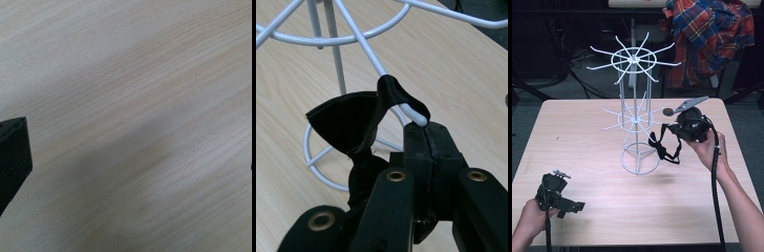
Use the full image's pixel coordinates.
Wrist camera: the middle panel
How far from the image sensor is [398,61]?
0.379m

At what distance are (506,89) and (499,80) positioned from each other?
21 millimetres

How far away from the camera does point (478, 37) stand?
0.416 metres

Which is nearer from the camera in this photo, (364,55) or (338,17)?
(364,55)

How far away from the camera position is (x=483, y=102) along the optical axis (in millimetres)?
347

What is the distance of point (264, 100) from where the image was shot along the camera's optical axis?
1.090ft

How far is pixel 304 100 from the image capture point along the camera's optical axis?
0.335 m

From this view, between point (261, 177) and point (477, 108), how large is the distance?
0.308 metres

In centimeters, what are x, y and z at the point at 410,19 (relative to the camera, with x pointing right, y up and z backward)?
(5.5, 20.2, -42.8)

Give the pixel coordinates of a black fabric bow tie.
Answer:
[348, 122]

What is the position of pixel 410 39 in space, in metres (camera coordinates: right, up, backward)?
(0.052, 0.155, -0.405)

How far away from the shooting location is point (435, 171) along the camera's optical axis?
0.080 meters

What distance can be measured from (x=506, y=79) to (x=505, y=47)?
46.49 inches

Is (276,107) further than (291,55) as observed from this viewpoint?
No

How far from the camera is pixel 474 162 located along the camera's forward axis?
300mm

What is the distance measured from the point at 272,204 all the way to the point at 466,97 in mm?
302

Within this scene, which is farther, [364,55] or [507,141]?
[364,55]

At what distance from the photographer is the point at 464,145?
1.020ft
